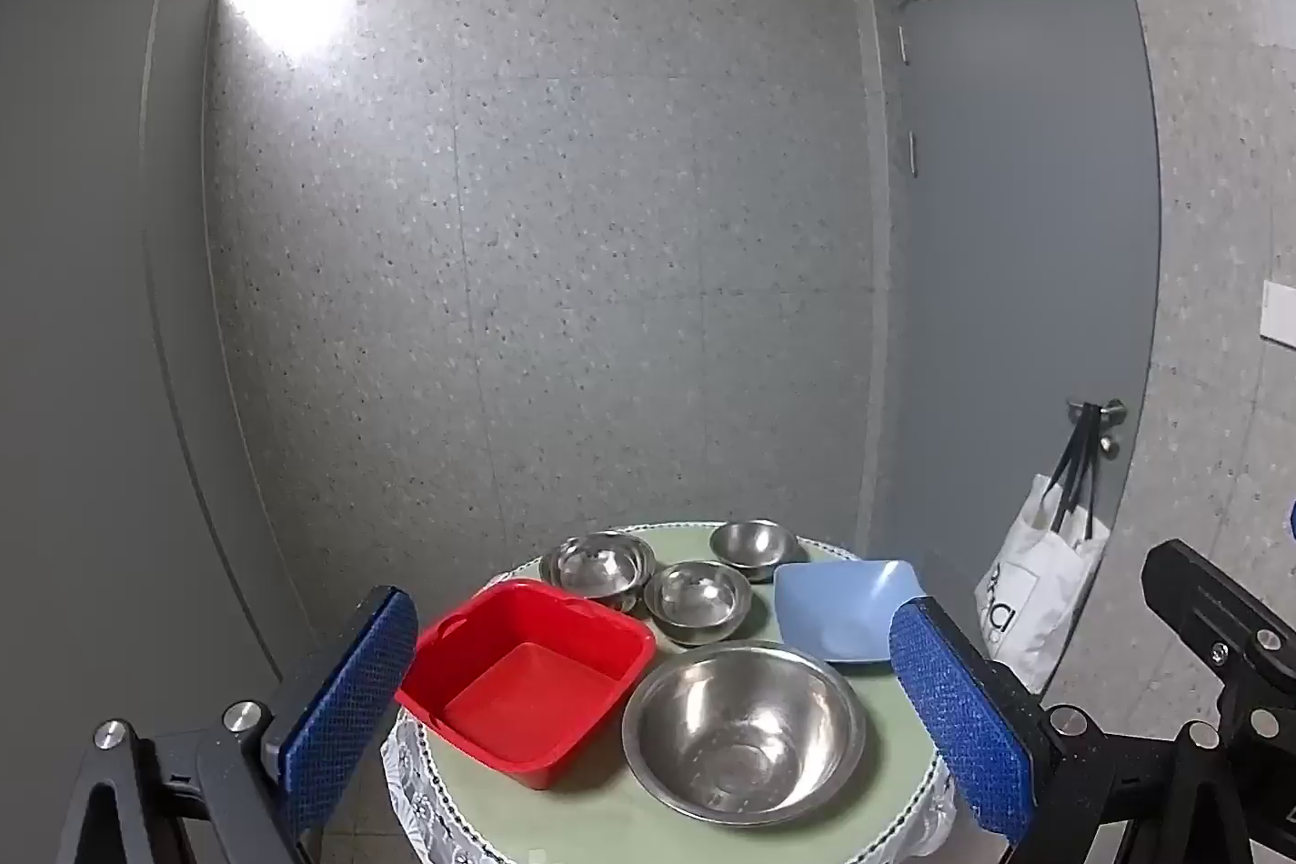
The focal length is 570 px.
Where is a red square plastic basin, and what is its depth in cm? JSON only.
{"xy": [556, 651], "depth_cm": 90.3}
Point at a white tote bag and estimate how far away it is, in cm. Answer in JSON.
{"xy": [1030, 594], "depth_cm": 113.8}
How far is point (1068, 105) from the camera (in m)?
0.851
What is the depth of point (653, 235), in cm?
170.6
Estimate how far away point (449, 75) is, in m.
1.405
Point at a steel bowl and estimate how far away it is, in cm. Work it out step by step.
Position in the image: (697, 602)
Opposite edges: (650, 613), (751, 588)
Size in pixels = √((751 - 650)² + (613 - 588)²) = 104 px
True size ≈ 18.3 cm
Depth = focal length × true size / size in pixels = 570 × 18.3 / 104 = 100.3 cm
